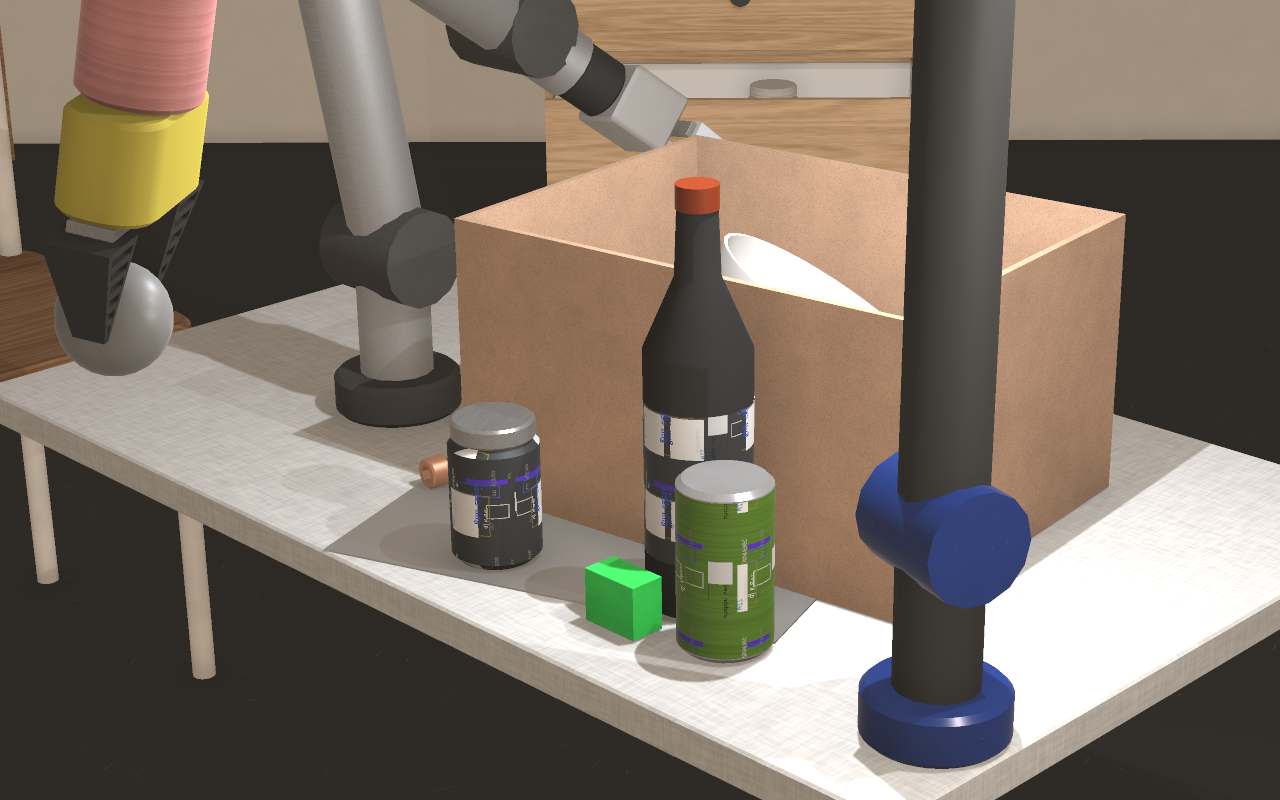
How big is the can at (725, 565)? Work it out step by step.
Actual span: about 13.3 cm
Endpoints: (725, 460), (725, 662)
Span in pixels = 662 - 460 = 202 px
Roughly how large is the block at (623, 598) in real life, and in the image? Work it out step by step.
Actual span: about 5.2 cm
Endpoints: (623, 560), (623, 636)
Span in pixels = 636 - 560 = 76 px
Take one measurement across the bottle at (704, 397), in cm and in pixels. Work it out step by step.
Actual span: about 7.5 cm
Endpoints: (642, 397), (753, 397)
Span in pixels = 753 - 642 = 111 px
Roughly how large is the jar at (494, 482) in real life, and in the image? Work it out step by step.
Actual span: about 12.0 cm
Endpoints: (491, 402), (498, 569)
Span in pixels = sqrt((498 - 491)^2 + (569 - 402)^2) = 167 px
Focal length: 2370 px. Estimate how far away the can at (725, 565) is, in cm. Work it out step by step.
Depth = focal length * actual span / span in pixels = 2370 * 13.3 / 202 = 156.0 cm
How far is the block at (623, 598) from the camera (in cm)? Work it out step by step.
Depth = focal length * actual span / span in pixels = 2370 * 5.2 / 76 = 162.2 cm
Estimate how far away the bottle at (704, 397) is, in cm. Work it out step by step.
Depth = focal length * actual span / span in pixels = 2370 * 7.5 / 111 = 160.1 cm
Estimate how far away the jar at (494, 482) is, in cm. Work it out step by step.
Depth = focal length * actual span / span in pixels = 2370 * 12.0 / 167 = 170.3 cm
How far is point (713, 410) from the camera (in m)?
1.577
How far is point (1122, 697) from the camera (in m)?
1.537
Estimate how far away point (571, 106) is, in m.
2.916
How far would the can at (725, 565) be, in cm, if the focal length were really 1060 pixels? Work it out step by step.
Depth = focal length * actual span / span in pixels = 1060 * 13.3 / 202 = 69.8 cm
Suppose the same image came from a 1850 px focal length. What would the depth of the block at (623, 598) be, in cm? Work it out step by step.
Depth = focal length * actual span / span in pixels = 1850 * 5.2 / 76 = 126.6 cm
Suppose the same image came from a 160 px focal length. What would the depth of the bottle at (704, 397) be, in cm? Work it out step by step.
Depth = focal length * actual span / span in pixels = 160 * 7.5 / 111 = 10.8 cm
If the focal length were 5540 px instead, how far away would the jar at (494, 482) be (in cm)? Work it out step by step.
Depth = focal length * actual span / span in pixels = 5540 * 12.0 / 167 = 398.1 cm
